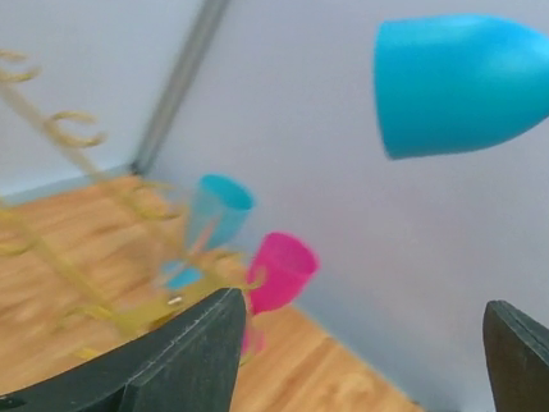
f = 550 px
**Question:** Which one's nearer, pixel <294, 177> or pixel <448, 26>?
**Answer:** Pixel <448, 26>.

**Question:** What depth would a depth sensor at the camera report for pixel <159, 117>? Roughly is fine.
**Answer:** 1016 mm.

**Question:** what depth is pixel <337, 228> at
Roughly is fine.
**Answer:** 929 mm.

**Question:** Straight-line distance, pixel <294, 177> to pixel <83, 128>? Roughly is fine.
**Answer:** 328 mm.

**Question:** Checking: how far is pixel <408, 371> from my camera right now? Roughly is fine.
**Answer:** 937 mm.

